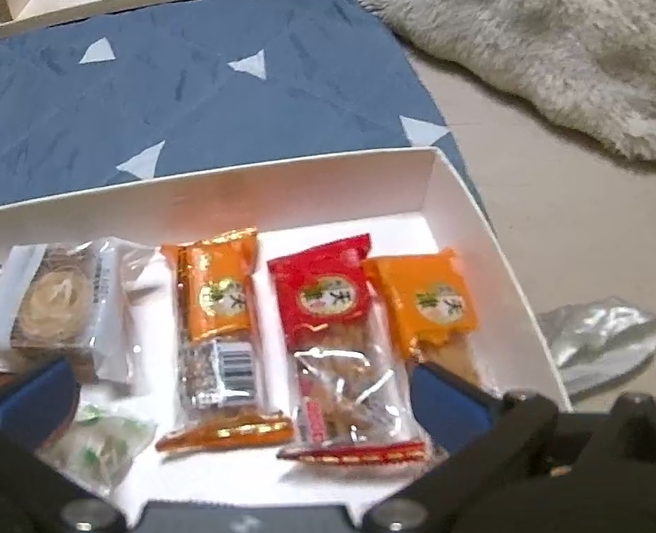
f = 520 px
camera to pixel column 274, row 314 distance pls -> About 28.5 cm from the camera.
If you measured from the camera, would pixel column 45, row 379 or pixel column 398, row 294 be closer? -> Pretty sure it's pixel column 45, row 379.
How far does pixel column 438, row 81 lie from the point of view of this shot? -> Roughly 44.8 cm.
What depth does the camera see pixel column 339, row 353 at? -> Close to 24.0 cm.
